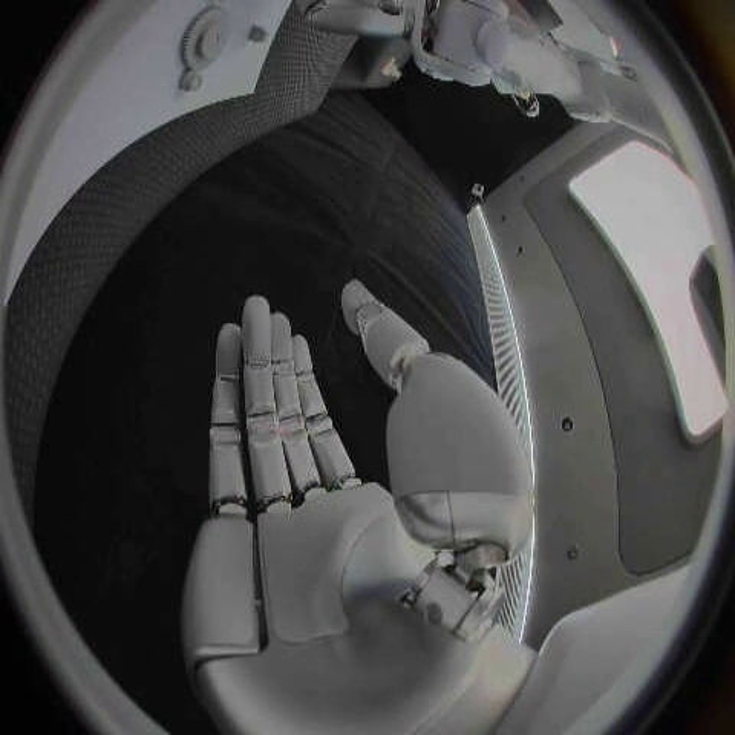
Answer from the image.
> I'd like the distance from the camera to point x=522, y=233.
1718 mm
